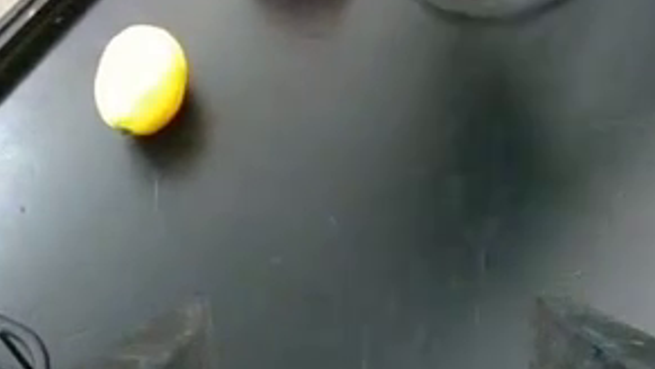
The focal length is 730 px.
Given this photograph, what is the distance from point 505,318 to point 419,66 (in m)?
0.16

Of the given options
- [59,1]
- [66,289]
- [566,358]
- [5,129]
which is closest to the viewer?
[566,358]

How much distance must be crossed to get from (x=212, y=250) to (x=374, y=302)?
9.0 centimetres

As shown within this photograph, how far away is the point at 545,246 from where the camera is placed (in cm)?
35.3

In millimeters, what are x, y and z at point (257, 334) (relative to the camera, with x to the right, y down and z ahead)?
(-34, 73, 352)

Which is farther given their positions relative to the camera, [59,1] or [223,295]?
[59,1]

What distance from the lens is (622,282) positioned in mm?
338

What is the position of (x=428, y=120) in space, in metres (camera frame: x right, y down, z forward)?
(0.055, -0.035, 0.403)

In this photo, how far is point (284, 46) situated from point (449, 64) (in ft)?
0.33

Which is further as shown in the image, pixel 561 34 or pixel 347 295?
pixel 561 34

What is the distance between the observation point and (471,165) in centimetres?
38.4

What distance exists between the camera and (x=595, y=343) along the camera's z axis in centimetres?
8.6

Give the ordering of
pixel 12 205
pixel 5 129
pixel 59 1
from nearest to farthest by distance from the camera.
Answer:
pixel 12 205 < pixel 5 129 < pixel 59 1

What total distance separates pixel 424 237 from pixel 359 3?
0.17 m

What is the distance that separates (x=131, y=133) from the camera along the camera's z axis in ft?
1.42

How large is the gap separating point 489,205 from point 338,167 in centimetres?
8.2

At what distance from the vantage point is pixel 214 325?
1.173 ft

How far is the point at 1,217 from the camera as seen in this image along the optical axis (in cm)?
41.3

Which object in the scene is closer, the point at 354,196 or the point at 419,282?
the point at 419,282

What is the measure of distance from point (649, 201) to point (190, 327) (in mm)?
317

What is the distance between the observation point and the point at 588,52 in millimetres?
411

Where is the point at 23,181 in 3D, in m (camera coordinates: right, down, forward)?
(-0.179, -0.002, 0.425)

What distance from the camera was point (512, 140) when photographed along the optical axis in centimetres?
38.9
